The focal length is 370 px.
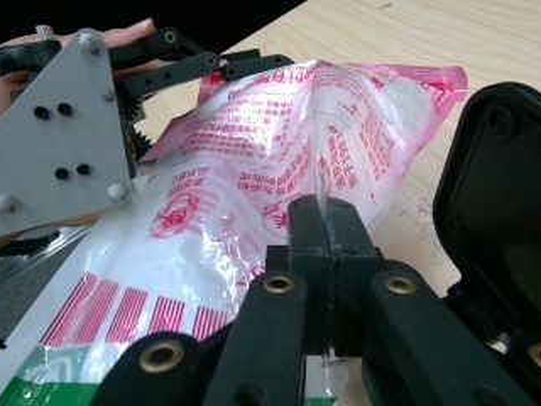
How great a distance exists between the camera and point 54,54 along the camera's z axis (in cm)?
13.3

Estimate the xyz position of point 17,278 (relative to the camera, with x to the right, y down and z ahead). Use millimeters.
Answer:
(-872, 260, 1301)

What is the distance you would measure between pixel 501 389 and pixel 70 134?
137 millimetres

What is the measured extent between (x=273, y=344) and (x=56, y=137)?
0.110 m

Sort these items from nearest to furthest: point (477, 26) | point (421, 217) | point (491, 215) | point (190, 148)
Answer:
point (491, 215) → point (190, 148) → point (421, 217) → point (477, 26)

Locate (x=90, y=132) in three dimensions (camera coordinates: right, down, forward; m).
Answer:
(-0.063, -0.024, 0.130)

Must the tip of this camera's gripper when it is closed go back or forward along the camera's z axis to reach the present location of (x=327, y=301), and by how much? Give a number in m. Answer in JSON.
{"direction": "back", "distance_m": 0.032}

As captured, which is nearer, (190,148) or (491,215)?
(491,215)

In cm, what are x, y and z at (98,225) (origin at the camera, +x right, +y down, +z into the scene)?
(-7.1, 0.9, 15.5)

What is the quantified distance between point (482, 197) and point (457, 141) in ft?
0.065

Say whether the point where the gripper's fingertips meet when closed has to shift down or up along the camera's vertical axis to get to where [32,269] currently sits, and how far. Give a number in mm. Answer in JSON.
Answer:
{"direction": "down", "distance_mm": 225}

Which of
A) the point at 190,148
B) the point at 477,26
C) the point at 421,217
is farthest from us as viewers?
the point at 477,26

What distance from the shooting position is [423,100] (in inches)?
6.50

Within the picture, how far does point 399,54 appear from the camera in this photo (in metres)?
0.363

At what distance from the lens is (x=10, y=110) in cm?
12.3

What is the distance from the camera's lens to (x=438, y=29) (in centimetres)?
36.7

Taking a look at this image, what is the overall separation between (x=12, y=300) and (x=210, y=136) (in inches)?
55.48

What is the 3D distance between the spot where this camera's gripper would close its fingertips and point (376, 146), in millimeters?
48

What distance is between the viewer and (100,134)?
13.1 centimetres

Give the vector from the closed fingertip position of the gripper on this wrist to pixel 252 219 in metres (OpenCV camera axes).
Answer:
(-0.020, -0.001, 0.022)

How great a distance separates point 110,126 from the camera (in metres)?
0.132

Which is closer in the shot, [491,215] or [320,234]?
[320,234]

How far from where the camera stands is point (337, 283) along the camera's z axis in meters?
0.079

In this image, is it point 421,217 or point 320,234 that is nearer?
point 320,234

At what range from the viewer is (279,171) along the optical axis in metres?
0.145

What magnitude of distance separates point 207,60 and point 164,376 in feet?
0.549
